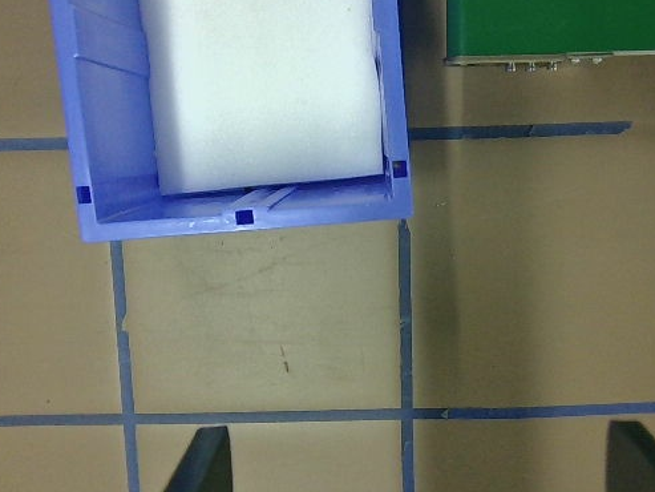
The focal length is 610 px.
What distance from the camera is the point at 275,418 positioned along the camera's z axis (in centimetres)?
55.6

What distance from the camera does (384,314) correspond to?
52.8cm

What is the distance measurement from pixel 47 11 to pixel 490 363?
0.470 m

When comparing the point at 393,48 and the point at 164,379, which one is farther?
the point at 164,379

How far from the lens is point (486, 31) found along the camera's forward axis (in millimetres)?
411

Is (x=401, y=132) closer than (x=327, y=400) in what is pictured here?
Yes

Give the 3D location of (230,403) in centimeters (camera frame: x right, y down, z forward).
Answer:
(-8.5, 13.9, 55.6)

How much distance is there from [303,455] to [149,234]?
0.908 feet

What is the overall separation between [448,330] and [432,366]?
35 mm

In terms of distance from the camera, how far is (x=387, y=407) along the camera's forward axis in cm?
54.4

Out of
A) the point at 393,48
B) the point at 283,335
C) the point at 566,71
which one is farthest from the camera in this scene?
the point at 283,335

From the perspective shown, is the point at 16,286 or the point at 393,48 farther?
the point at 16,286

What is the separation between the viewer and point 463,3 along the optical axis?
0.410 m

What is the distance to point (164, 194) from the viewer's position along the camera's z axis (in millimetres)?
486

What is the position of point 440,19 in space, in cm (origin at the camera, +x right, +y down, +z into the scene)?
(9.0, -18.0, 47.7)

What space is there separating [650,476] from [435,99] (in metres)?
0.408

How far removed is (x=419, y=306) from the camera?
52.4 centimetres

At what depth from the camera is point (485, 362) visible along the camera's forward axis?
52.9cm

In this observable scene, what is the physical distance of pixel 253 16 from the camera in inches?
18.03

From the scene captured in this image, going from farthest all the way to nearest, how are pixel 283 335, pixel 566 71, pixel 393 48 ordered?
pixel 283 335 → pixel 566 71 → pixel 393 48

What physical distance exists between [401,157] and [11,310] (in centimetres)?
38.7

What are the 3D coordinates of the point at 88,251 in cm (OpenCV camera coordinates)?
(-20.4, 0.5, 54.1)

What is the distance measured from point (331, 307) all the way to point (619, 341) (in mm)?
248
